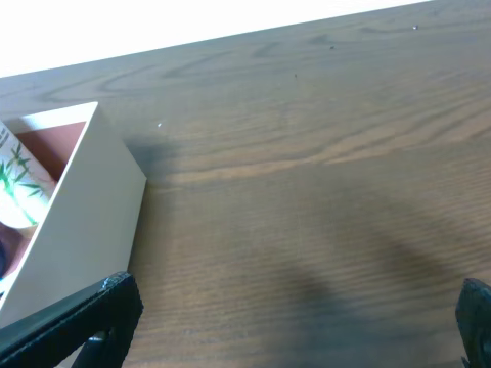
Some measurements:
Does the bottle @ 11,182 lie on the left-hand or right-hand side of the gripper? Left
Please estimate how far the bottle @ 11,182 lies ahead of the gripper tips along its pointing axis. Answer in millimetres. 152 mm
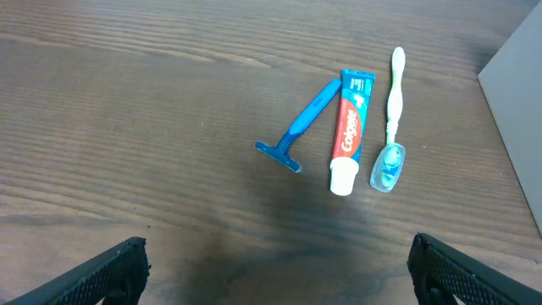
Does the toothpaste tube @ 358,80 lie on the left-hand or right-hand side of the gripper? Right
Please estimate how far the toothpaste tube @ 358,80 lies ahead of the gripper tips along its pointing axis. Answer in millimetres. 205 mm
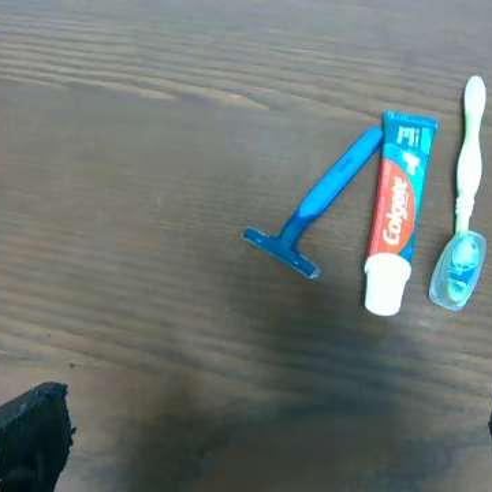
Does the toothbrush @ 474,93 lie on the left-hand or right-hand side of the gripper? Right
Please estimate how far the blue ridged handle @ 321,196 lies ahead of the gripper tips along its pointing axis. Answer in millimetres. 152 mm
